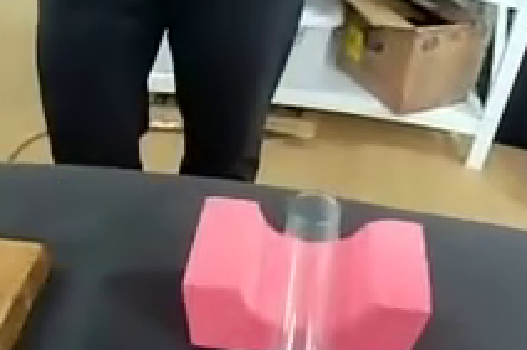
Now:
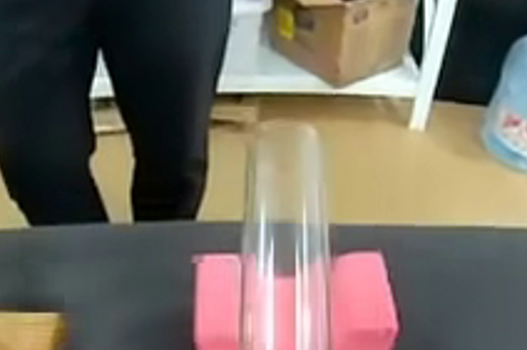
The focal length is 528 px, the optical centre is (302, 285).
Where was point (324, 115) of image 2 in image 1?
[382, 141]
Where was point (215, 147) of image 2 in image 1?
[267, 157]
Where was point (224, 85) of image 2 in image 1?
[284, 97]
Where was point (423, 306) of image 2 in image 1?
[458, 306]
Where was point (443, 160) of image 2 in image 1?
[497, 201]
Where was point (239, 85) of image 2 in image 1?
[300, 99]
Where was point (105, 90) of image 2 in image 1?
[167, 84]
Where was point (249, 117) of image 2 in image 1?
[306, 133]
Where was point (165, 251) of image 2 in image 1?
[177, 200]
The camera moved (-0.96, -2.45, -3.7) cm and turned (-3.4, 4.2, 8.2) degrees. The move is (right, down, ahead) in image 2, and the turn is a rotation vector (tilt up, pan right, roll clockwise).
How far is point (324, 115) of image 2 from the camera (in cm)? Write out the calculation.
In image 1: (382, 141)
Lens distortion: too large to triangulate
Depth: about 155.6 cm
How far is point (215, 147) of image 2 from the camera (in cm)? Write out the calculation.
In image 1: (267, 157)
Lens distortion: too large to triangulate
Depth: about 144.6 cm
